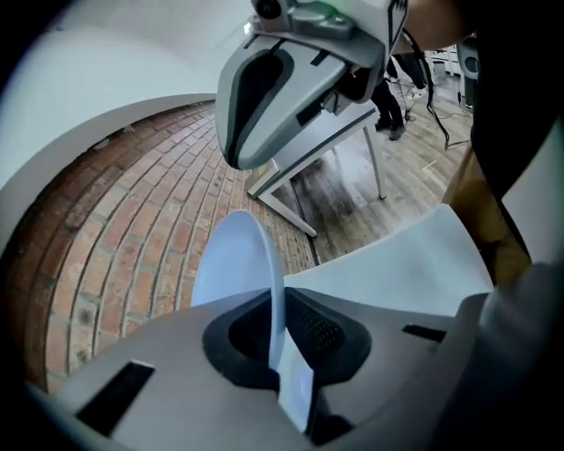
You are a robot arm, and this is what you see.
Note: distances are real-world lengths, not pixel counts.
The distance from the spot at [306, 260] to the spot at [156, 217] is 36.8 inches.
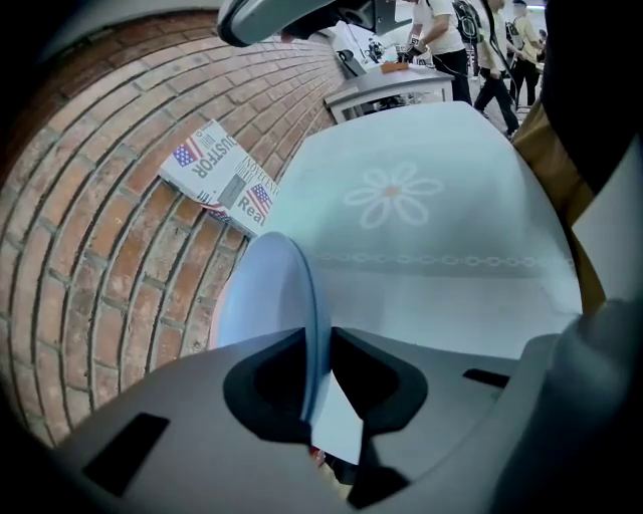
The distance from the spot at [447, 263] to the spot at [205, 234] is 17.2 inches.
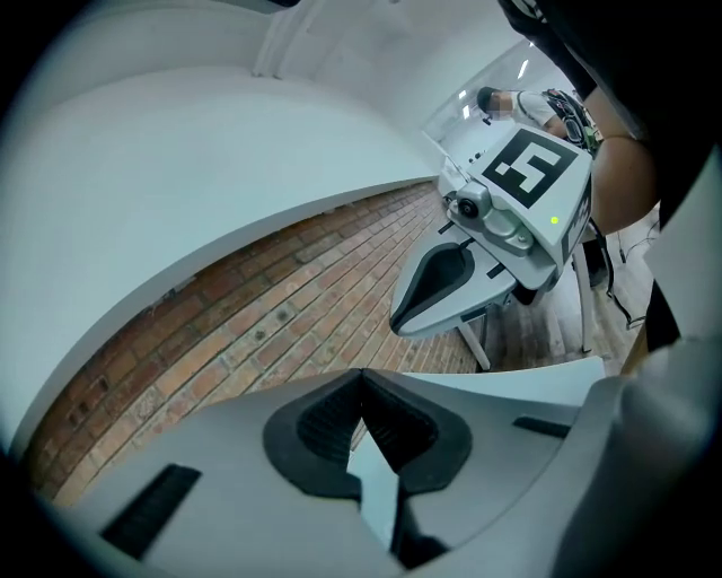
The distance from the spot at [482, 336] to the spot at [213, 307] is 69.3 inches.
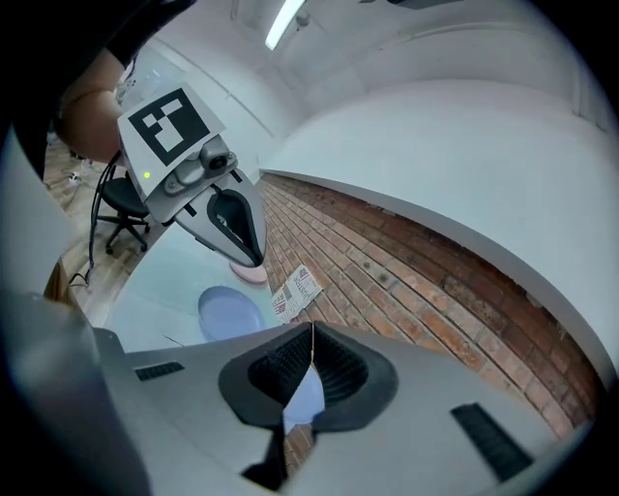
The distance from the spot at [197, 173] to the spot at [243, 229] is 3.4 inches.
